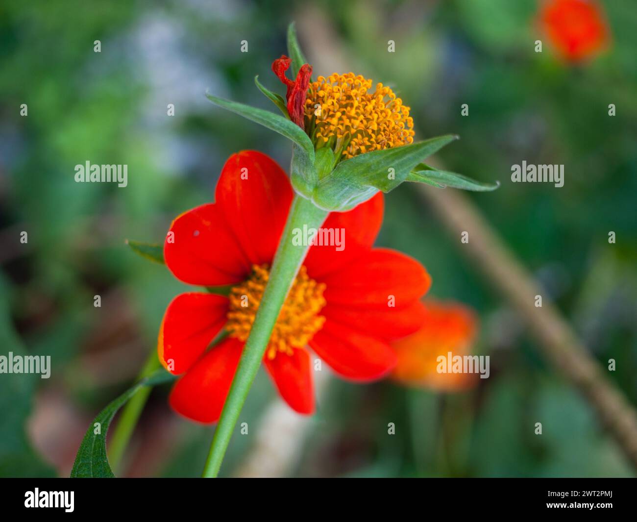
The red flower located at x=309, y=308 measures 0.059 m across.
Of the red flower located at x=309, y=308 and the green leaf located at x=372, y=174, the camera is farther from the red flower.
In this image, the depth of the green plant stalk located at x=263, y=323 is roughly 0.171 m.
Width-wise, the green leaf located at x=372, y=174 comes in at 0.009 m.
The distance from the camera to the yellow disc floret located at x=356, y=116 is 0.181 m.
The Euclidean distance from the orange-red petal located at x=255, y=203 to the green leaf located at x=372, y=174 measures 0.035 m.
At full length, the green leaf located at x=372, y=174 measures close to 0.031 m.
